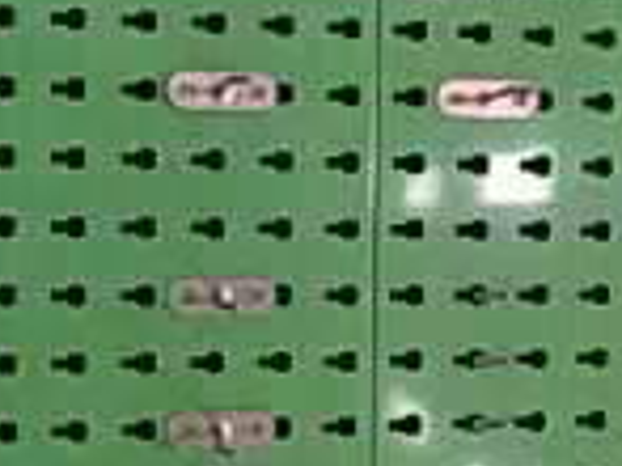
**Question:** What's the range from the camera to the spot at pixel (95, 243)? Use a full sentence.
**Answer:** The camera depth at the spot at pixel (95, 243) is 27 inches.

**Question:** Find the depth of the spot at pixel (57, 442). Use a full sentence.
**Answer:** The distance from the camera to the spot at pixel (57, 442) is 28 inches.

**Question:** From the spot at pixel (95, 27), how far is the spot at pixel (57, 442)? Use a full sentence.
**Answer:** The segment joining the spot at pixel (95, 27) and the spot at pixel (57, 442) has a length of 12 inches.

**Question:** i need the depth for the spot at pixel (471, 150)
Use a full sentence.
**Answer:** The spot at pixel (471, 150) has a depth from the camera of 28 inches.

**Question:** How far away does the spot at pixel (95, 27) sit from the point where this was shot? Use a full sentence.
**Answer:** The spot at pixel (95, 27) sits 27 inches from the camera.

